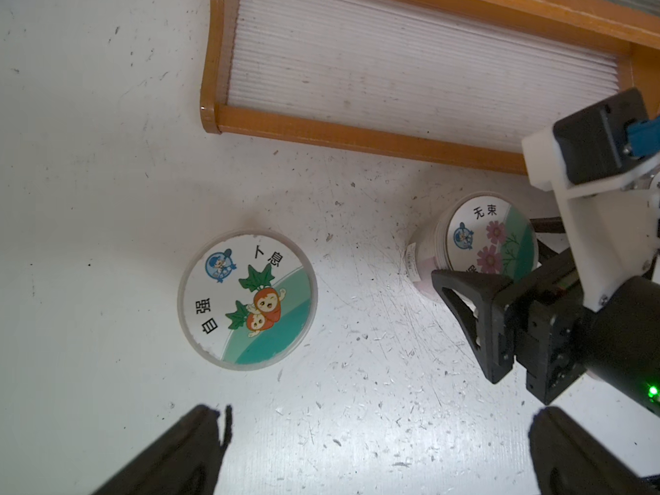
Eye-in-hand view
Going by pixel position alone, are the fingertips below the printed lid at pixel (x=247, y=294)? yes
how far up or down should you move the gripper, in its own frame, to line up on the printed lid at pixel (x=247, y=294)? down by 0.035 metres
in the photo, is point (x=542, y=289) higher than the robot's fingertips yes
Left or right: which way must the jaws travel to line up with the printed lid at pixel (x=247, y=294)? left
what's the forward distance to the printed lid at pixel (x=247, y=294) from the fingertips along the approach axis ~0.107 metres
